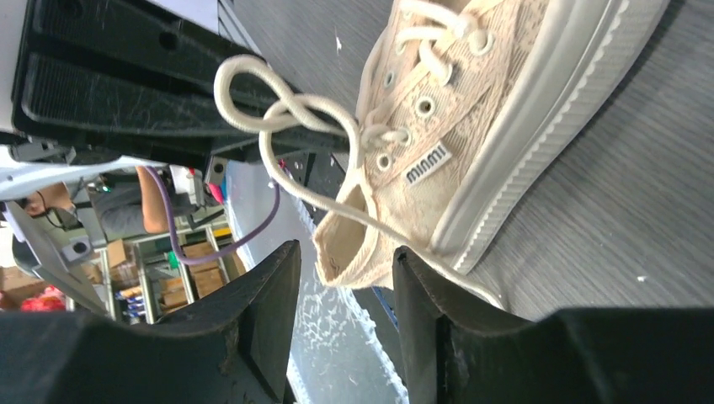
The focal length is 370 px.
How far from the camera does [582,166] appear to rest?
0.156m

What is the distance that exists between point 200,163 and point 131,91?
63 mm

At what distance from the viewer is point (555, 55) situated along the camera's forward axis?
121 millimetres

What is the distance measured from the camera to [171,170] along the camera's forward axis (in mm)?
1316

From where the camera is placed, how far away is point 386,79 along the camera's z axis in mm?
169

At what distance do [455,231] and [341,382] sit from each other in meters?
0.373

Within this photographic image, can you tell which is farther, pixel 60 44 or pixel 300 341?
pixel 300 341

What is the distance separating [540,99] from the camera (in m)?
0.133

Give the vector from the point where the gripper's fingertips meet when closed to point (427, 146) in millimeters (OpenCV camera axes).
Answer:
(35, -44, 5)

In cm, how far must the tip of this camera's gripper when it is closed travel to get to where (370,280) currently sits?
6.6

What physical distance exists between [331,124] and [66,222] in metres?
0.823

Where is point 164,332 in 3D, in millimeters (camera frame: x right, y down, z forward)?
(-23, 15, 44)

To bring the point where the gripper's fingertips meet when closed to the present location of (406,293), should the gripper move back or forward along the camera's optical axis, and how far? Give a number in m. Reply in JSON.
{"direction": "back", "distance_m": 0.042}

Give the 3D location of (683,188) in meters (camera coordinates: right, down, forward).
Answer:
(0.117, -0.007, 0.127)

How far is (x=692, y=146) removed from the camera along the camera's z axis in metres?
0.123

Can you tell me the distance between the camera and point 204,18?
629 millimetres

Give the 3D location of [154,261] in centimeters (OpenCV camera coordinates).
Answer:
(-197.8, 54.5, 361.4)

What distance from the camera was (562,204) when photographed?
168 millimetres

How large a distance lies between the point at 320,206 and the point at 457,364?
0.113m

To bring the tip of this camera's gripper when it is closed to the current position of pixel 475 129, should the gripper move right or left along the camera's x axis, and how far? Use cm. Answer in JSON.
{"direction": "right", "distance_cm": 5.1}

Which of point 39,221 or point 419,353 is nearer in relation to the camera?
point 419,353

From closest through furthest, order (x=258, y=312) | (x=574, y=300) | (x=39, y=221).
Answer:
1. (x=258, y=312)
2. (x=574, y=300)
3. (x=39, y=221)

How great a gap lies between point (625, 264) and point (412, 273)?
0.104 m

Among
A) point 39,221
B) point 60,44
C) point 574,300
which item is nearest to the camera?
point 60,44

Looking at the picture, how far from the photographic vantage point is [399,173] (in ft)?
0.544

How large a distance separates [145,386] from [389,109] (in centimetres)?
14.1
